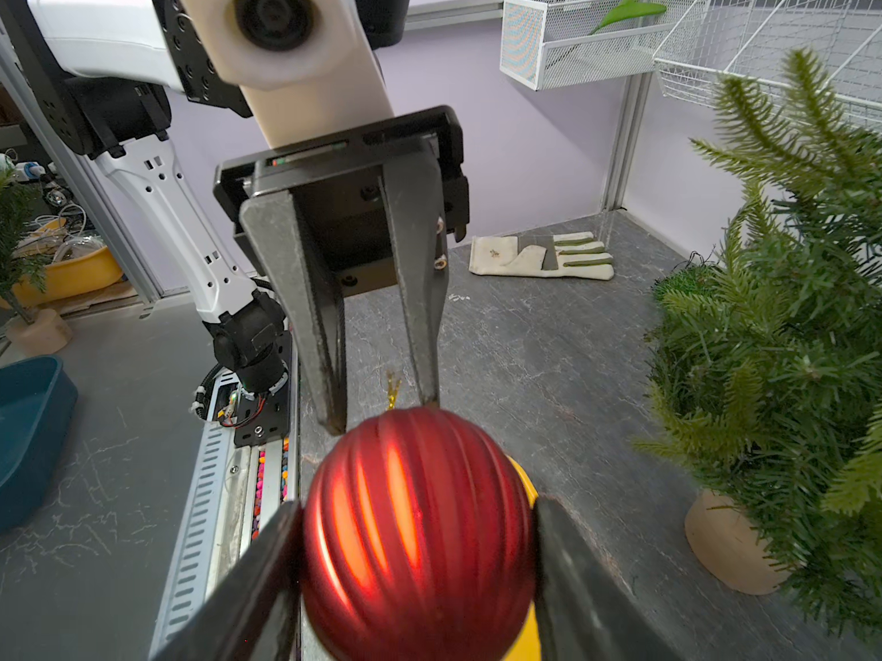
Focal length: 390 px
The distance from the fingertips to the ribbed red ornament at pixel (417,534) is 1.1 inches.
